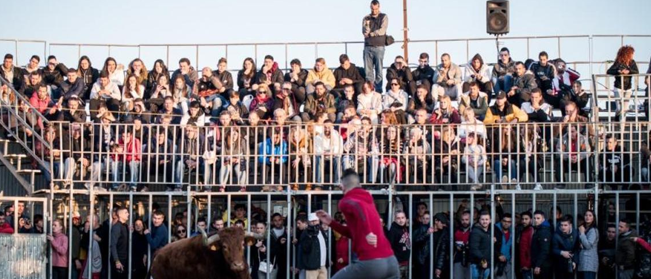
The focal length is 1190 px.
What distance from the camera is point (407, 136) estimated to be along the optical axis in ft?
72.3

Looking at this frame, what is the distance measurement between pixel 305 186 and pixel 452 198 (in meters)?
2.84

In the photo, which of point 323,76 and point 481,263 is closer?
point 481,263

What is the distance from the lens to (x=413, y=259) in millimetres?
21607

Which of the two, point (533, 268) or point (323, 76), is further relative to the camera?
point (323, 76)

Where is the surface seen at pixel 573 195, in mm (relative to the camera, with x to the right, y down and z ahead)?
(4763, 1084, 22956)

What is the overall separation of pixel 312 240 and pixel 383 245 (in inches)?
250

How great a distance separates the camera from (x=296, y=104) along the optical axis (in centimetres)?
2414

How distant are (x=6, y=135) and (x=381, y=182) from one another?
7693mm

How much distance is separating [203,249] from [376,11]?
325 inches

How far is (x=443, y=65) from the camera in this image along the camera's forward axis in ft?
80.4

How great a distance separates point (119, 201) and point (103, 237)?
165cm

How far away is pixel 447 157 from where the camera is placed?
22.0 meters

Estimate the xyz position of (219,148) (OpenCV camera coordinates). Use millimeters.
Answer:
(-1987, 162, 22443)

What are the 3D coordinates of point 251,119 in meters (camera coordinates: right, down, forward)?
(-1.40, -0.38, 22.62)

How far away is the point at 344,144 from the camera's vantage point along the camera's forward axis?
22.3 m

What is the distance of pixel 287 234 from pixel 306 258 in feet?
2.57

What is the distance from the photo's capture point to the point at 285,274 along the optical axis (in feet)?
72.9

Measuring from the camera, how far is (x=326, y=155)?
22093 mm

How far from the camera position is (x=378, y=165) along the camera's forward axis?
72.8 feet
